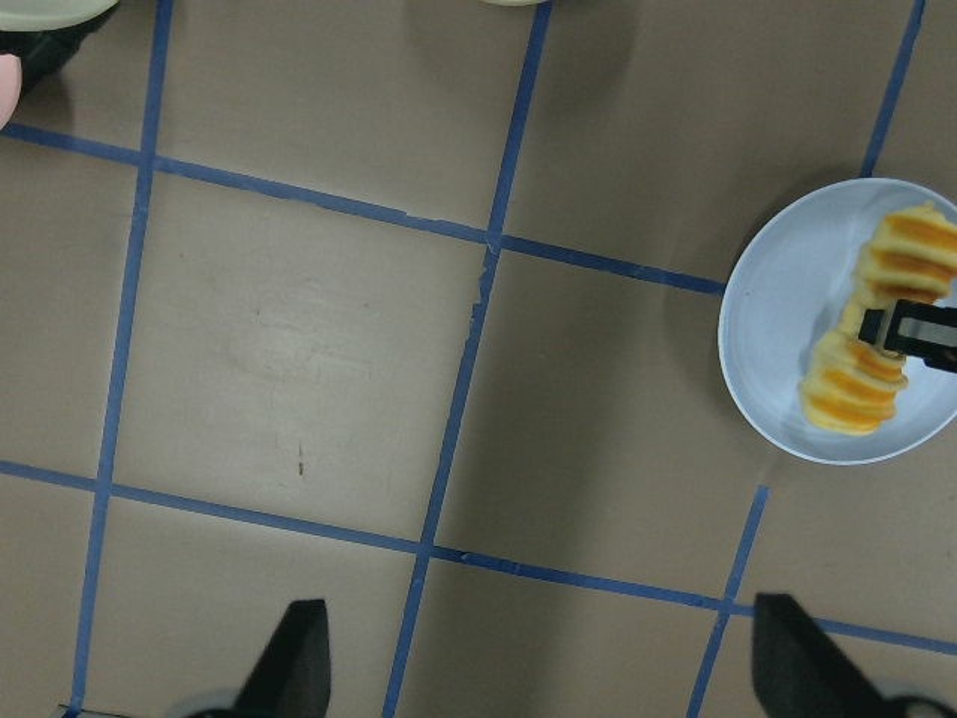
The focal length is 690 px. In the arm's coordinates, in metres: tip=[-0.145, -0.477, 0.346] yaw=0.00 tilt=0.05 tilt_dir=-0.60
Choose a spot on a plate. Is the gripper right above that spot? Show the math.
Plate: at (788, 287)
Where the gripper would land: (484, 375)
Offset right in the picture ≈ 0.218 m
Offset up in the picture ≈ 0.058 m
Picture right, in the arm's axes = (cos(yaw), sin(yaw)) = (cos(0.00), sin(0.00)) = (1.000, 0.000)
Picture up, in the arm's axes = (-sin(yaw), cos(yaw)) = (0.000, 1.000)
Move = offset right × picture right + offset up × picture up = 0.218 × (1.000, 0.000) + 0.058 × (0.000, 1.000) = (0.218, 0.058) m
New position = tip + move = (-0.145, -0.477) + (0.218, 0.058) = (0.073, -0.419) m
Distance to move = √(0.218² + 0.058²) = 0.226 m
Lined up (within 0.02 m)? 0.226 ≥ 0.02, so no
